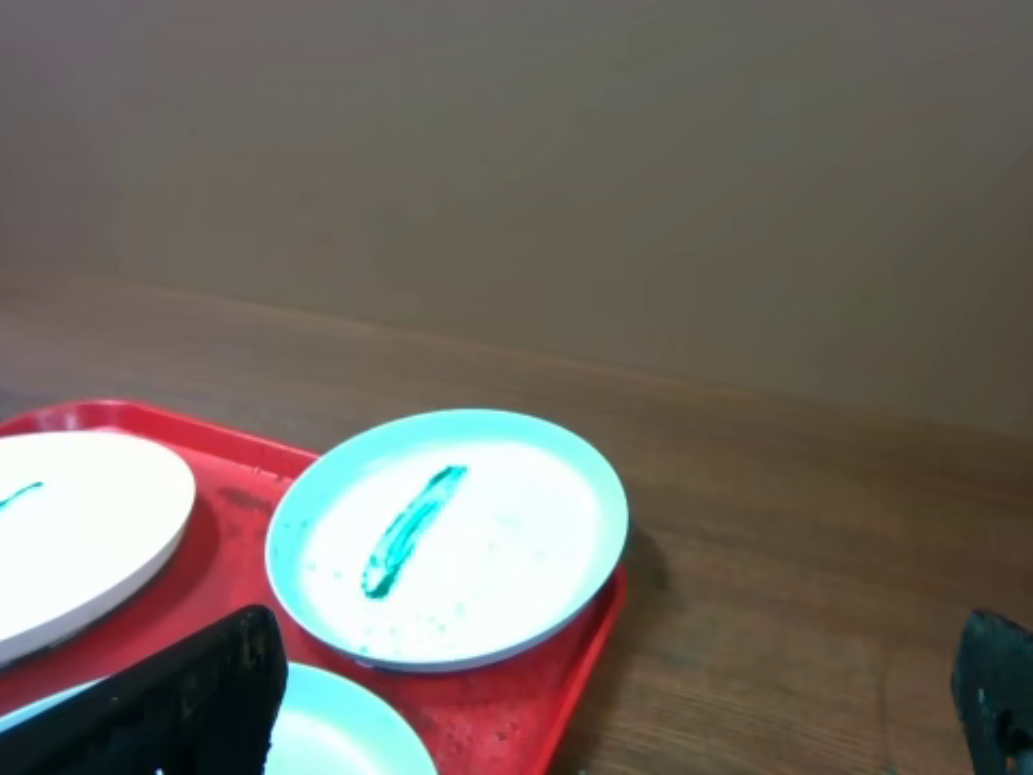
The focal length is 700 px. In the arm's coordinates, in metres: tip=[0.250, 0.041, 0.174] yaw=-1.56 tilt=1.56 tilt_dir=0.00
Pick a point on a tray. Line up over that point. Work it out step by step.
Tray: pixel (485, 713)
Going straight down, the gripper lands: below the image
Error right in the image ~ -0.039 m
Error up in the image ~ 0.135 m
Image right, in the arm's axes = (cos(yaw), sin(yaw)) = (cos(-1.56), sin(-1.56)) = (0.011, -1.000)
Image up, in the arm's axes = (-sin(yaw), cos(yaw)) = (1.000, 0.011)
Move = error right * image right + error up * image up = -0.039 * (0.011, -1.000) + 0.135 * (1.000, 0.011) = (0.135, 0.040) m
New position = tip + move = (0.250, 0.041) + (0.135, 0.040) = (0.385, 0.081) m
Distance to move = sqrt(0.135**2 + 0.040**2) = 0.141 m
Lined up before the move (within 0.02 m)? 0.141 >= 0.02, so no
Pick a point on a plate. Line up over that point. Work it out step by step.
Plate: pixel (446, 530)
Going straight down, the gripper lands: below the image
Error right in the image ~ -0.078 m
Error up in the image ~ 0.241 m
Image right, in the arm's axes = (cos(yaw), sin(yaw)) = (cos(-1.56), sin(-1.56)) = (0.011, -1.000)
Image up, in the arm's axes = (-sin(yaw), cos(yaw)) = (1.000, 0.011)
Move = error right * image right + error up * image up = -0.078 * (0.011, -1.000) + 0.241 * (1.000, 0.011) = (0.240, 0.081) m
New position = tip + move = (0.250, 0.041) + (0.240, 0.081) = (0.490, 0.122) m
Distance to move = sqrt(0.240**2 + 0.081**2) = 0.253 m
Lined up before the move (within 0.02 m)? 0.253 >= 0.02, so no
